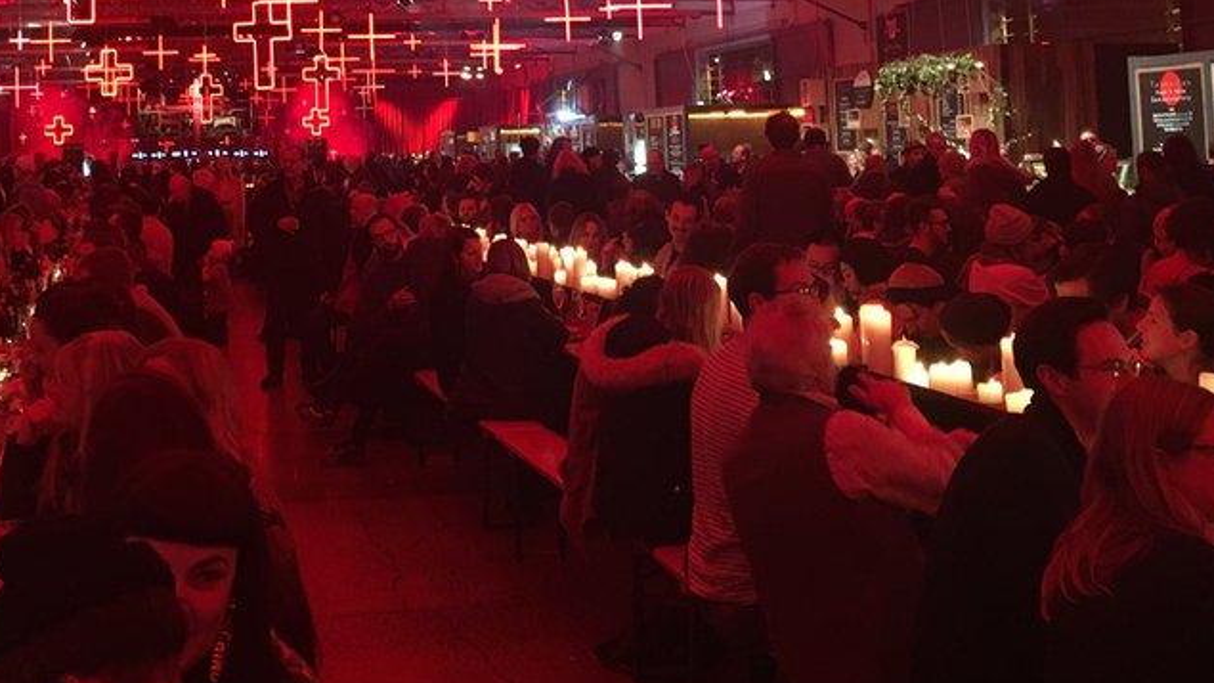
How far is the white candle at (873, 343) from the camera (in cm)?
559.8
